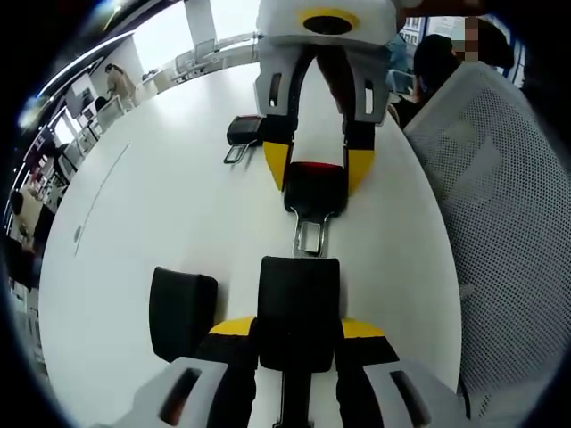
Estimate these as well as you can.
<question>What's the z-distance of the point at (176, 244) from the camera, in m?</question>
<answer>about 0.161 m</answer>
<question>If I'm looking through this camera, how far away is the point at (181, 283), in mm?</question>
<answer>about 115 mm</answer>
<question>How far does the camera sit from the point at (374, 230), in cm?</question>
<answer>about 15.9 cm</answer>
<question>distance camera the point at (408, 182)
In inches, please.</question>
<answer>about 7.2 in</answer>
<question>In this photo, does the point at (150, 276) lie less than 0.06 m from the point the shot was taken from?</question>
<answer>nope</answer>
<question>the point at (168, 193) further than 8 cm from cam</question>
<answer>yep</answer>
